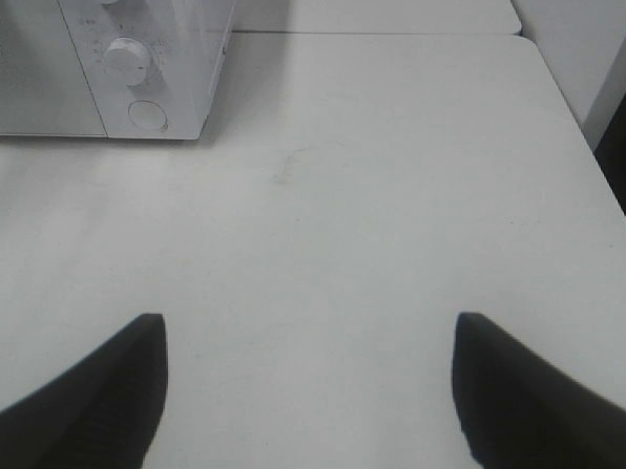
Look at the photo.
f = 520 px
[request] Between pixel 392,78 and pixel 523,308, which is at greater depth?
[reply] pixel 392,78
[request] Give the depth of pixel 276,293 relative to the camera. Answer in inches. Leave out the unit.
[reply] 16.9
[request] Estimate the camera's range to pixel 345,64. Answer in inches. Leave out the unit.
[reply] 25.3
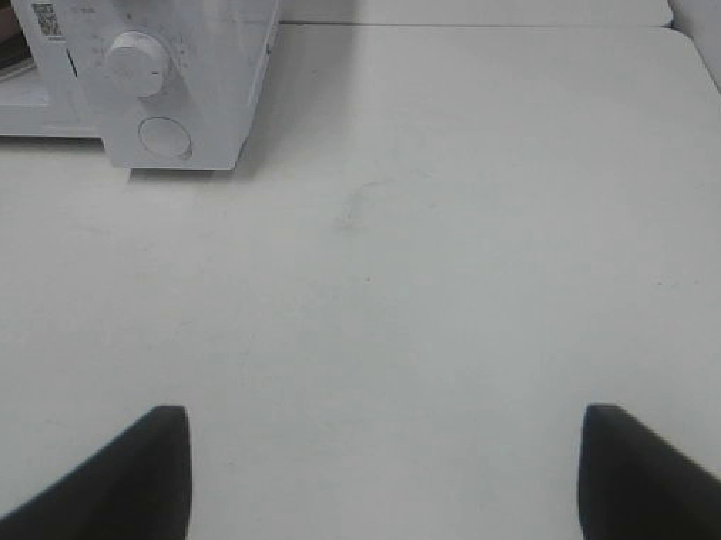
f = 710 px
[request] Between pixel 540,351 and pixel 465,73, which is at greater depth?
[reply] pixel 465,73
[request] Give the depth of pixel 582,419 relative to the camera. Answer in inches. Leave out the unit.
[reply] 15.9
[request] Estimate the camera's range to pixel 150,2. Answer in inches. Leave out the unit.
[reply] 17.2
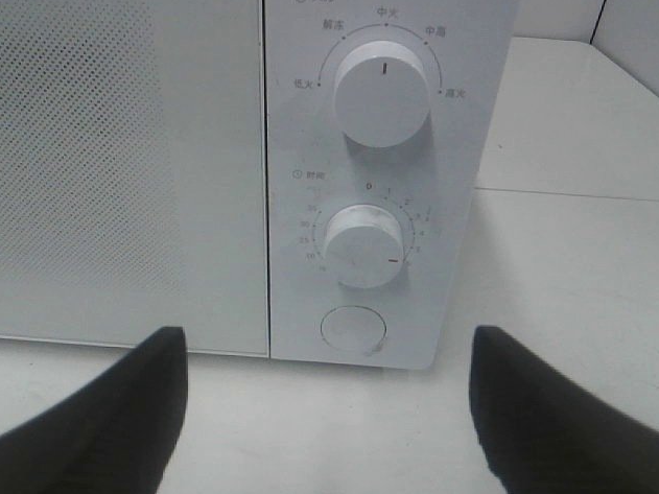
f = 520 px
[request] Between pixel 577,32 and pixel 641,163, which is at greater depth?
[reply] pixel 577,32
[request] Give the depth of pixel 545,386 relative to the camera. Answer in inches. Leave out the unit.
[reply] 3.6
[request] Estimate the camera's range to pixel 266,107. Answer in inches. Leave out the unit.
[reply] 8.6
